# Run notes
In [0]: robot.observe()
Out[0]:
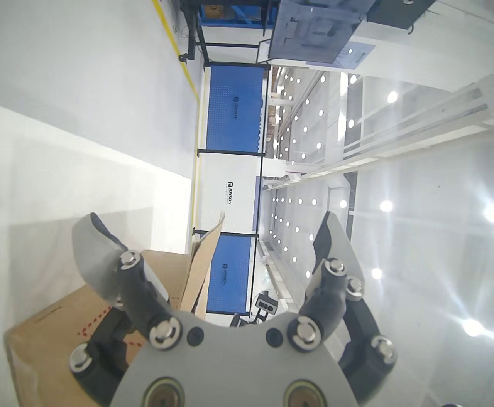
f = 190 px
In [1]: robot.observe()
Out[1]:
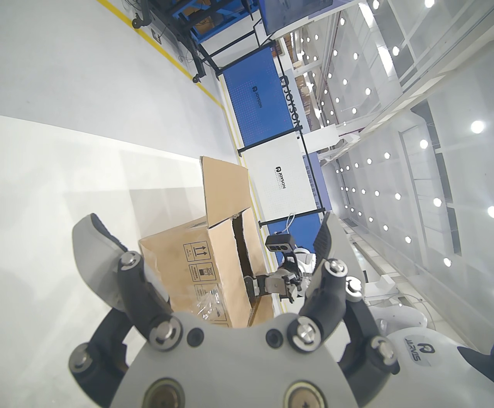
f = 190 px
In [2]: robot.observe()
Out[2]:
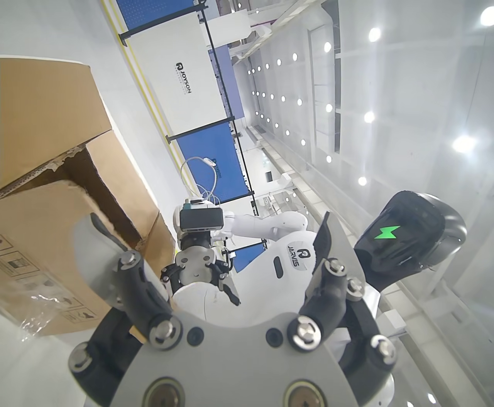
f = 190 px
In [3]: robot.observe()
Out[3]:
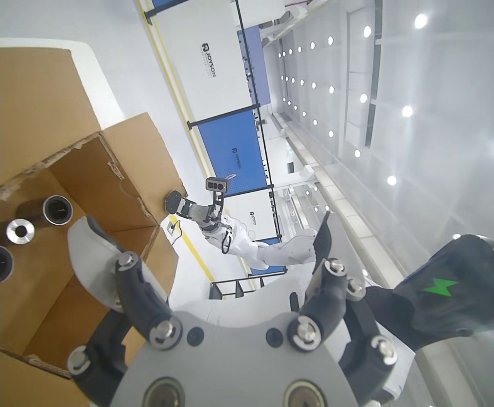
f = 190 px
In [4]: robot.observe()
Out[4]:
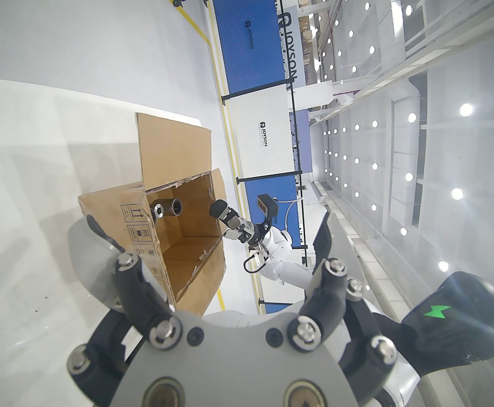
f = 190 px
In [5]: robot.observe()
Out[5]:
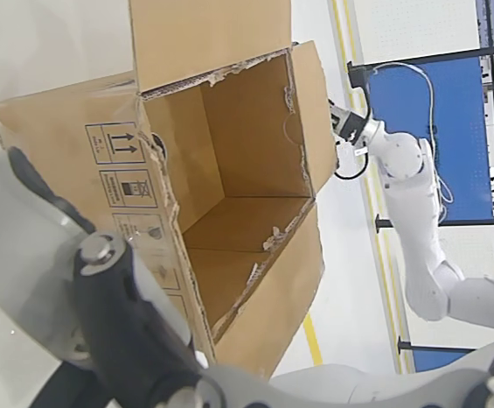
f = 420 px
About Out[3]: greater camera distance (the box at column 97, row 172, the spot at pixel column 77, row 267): the box at column 97, row 172
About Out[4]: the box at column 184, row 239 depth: 66 centimeters
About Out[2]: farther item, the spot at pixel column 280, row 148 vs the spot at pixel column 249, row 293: the spot at pixel column 280, row 148
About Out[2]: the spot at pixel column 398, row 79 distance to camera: 317 centimeters
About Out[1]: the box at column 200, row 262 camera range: 31 centimeters
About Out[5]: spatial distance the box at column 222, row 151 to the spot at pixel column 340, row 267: 248 centimeters
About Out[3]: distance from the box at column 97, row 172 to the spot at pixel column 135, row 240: 16 centimeters
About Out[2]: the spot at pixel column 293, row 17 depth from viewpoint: 444 centimeters
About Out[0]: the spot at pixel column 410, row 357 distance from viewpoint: 336 centimeters
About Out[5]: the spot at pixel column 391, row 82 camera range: 309 centimeters
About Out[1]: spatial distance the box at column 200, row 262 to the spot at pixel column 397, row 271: 743 centimeters
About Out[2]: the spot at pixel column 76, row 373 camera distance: 6 centimeters
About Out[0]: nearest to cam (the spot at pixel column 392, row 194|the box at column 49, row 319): the box at column 49, row 319
